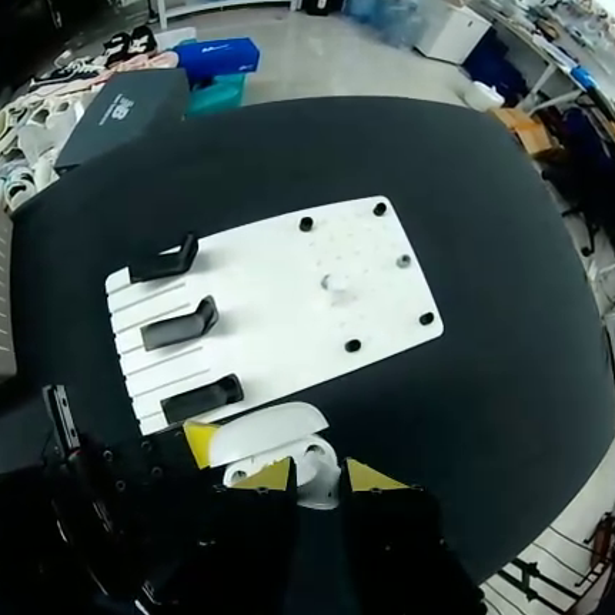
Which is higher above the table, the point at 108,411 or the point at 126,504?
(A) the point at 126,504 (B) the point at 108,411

(A)

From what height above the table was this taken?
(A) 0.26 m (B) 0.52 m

(A)

